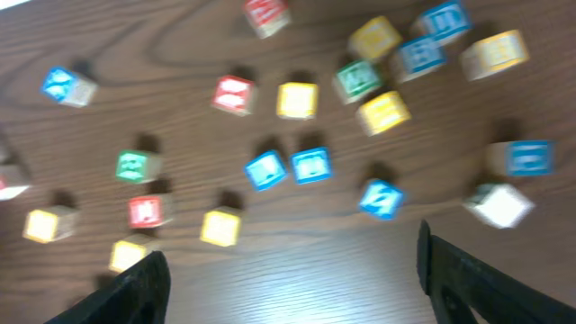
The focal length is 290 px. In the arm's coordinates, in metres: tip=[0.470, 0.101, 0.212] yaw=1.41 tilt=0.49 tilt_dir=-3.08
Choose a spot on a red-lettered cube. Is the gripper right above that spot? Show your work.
Red-lettered cube: pixel (235, 95)
Going straight down, the gripper lands at: (309, 202)
Gap right in the image ~ -0.073 m
Gap up in the image ~ 0.108 m
Image right, in the arm's axes = (cos(yaw), sin(yaw)) = (cos(1.41), sin(1.41)) = (0.160, 0.987)
Image up, in the arm's axes = (-sin(yaw), cos(yaw)) = (-0.987, 0.160)
Move = gap right * image right + gap up * image up = -0.073 * (0.160, 0.987) + 0.108 * (-0.987, 0.160) = (-0.118, -0.055) m
New position = tip + move = (0.470, 0.101) + (-0.118, -0.055) = (0.352, 0.046) m
Length of the move = sqrt((-0.118)**2 + (-0.055)**2) = 0.130 m
Lined up (within 0.02 m)? 0.130 >= 0.02, so no
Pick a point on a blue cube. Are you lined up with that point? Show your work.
Blue cube: pixel (310, 161)
Going straight down, the gripper lands at: (309, 202)
Gap right in the image ~ 0.002 m
Gap up in the image ~ 0.043 m
Image right, in the arm's axes = (cos(yaw), sin(yaw)) = (cos(1.41), sin(1.41)) = (0.160, 0.987)
Image up, in the arm's axes = (-sin(yaw), cos(yaw)) = (-0.987, 0.160)
Move = gap right * image right + gap up * image up = 0.002 * (0.160, 0.987) + 0.043 * (-0.987, 0.160) = (-0.042, 0.009) m
New position = tip + move = (0.470, 0.101) + (-0.042, 0.009) = (0.428, 0.110) m
Length of the move = sqrt((-0.042)**2 + 0.009**2) = 0.043 m
Lined up (within 0.02 m)? 0.043 >= 0.02, so no
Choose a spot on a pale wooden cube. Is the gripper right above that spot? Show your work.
Pale wooden cube: pixel (50, 221)
Going straight down, the gripper lands at: (309, 202)
Gap right in the image ~ -0.277 m
Gap up in the image ~ -0.024 m
Image right, in the arm's axes = (cos(yaw), sin(yaw)) = (cos(1.41), sin(1.41)) = (0.160, 0.987)
Image up, in the arm's axes = (-sin(yaw), cos(yaw)) = (-0.987, 0.160)
Move = gap right * image right + gap up * image up = -0.277 * (0.160, 0.987) + (-0.024) * (-0.987, 0.160) = (-0.021, -0.277) m
New position = tip + move = (0.470, 0.101) + (-0.021, -0.277) = (0.449, -0.176) m
Length of the move = sqrt((-0.021)**2 + (-0.277)**2) = 0.278 m
Lined up (within 0.02 m)? 0.278 >= 0.02, so no
